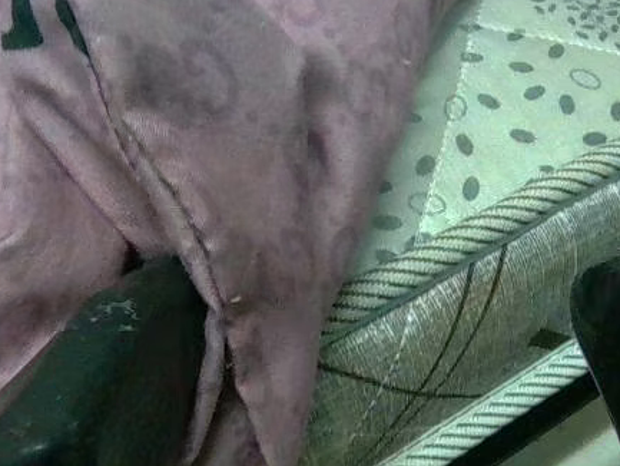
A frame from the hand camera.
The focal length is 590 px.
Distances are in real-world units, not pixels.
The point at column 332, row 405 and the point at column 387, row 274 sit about 1.4 in from each other.
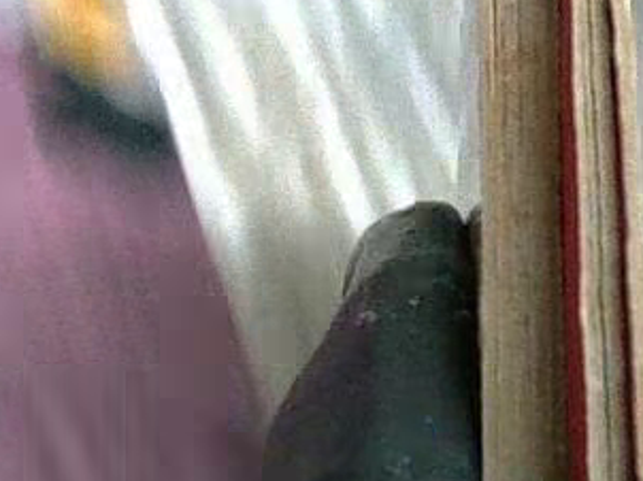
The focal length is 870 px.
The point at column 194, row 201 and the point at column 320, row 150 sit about 2.9 in from each other.
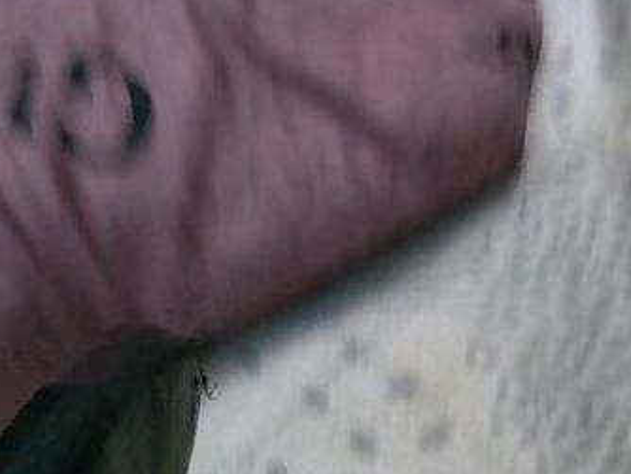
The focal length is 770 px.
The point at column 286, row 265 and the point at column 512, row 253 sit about 2.4 in from each other.
